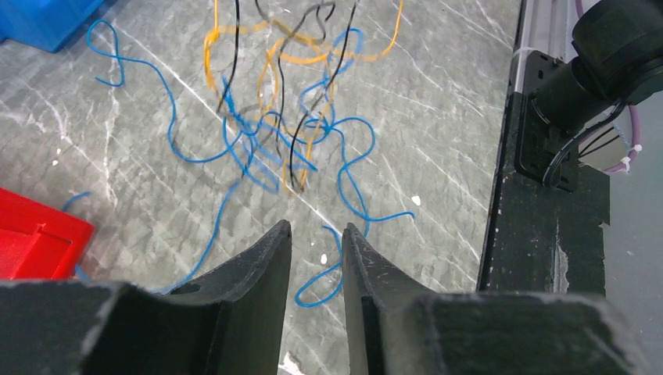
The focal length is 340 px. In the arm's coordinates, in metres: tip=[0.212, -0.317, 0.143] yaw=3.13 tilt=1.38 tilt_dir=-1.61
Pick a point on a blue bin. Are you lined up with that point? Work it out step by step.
Blue bin: pixel (40, 23)
Going straight down, the gripper lands at: (291, 289)
Offset right in the image ≈ -0.216 m
Offset up in the image ≈ 0.182 m
Image right, in the arm's axes = (cos(yaw), sin(yaw)) = (cos(3.13), sin(3.13)) = (-1.000, 0.012)
Image up, in the arm's axes = (-sin(yaw), cos(yaw)) = (-0.012, -1.000)
Move = offset right × image right + offset up × image up = -0.216 × (-1.000, 0.012) + 0.182 × (-0.012, -1.000) = (0.214, -0.185) m
New position = tip + move = (0.212, -0.317) + (0.214, -0.185) = (0.426, -0.502) m
Length of the move = √(0.214² + (-0.185)²) = 0.283 m
Lined up (within 0.02 m)? 0.283 ≥ 0.02, so no
